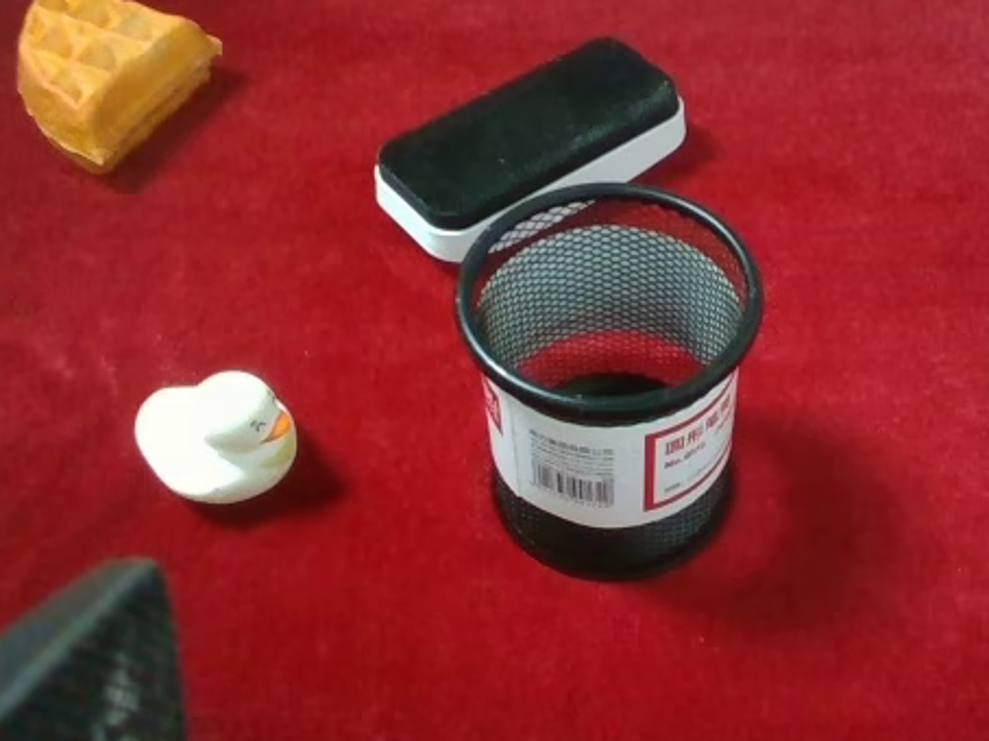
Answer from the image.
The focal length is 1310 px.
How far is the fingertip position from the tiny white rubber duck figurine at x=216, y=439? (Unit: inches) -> about 13.1 inches
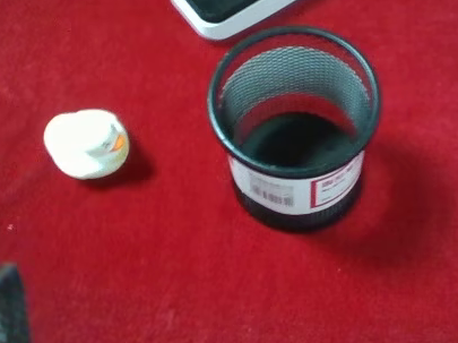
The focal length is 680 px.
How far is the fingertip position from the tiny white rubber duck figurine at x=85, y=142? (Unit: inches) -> about 12.2 inches
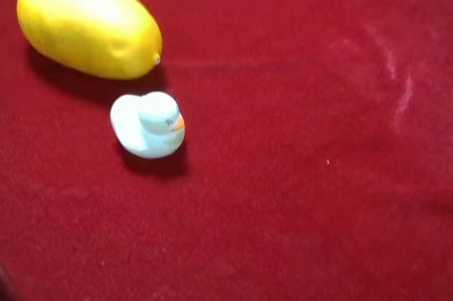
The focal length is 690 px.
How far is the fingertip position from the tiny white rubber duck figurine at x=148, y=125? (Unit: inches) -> about 12.8 inches
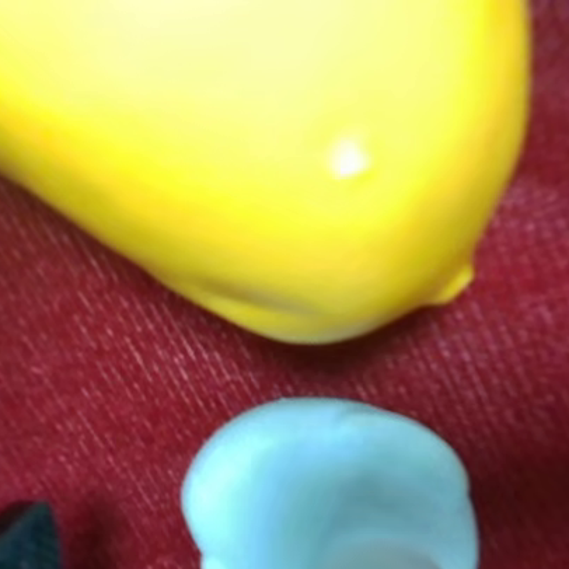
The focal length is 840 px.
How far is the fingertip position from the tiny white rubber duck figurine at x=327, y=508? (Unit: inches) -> about 0.5 inches
